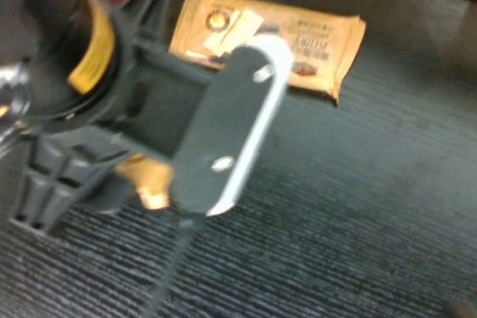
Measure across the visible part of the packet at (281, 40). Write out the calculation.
Real size ≈ 14.0 cm
Edge pixels: (181, 14), (353, 60)
Size in pixels = √((353 - 181)² + (60 - 14)²) = 178 px
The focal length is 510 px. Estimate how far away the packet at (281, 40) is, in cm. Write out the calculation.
Distance from the camera = focal length × real size / size in pixels = 510 × 14.0 / 178 = 40.1 cm
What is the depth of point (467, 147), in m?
0.375
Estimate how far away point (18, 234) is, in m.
0.391
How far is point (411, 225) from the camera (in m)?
0.366
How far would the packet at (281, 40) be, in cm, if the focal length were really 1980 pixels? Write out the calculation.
Distance from the camera = focal length × real size / size in pixels = 1980 × 14.0 / 178 = 155.7 cm
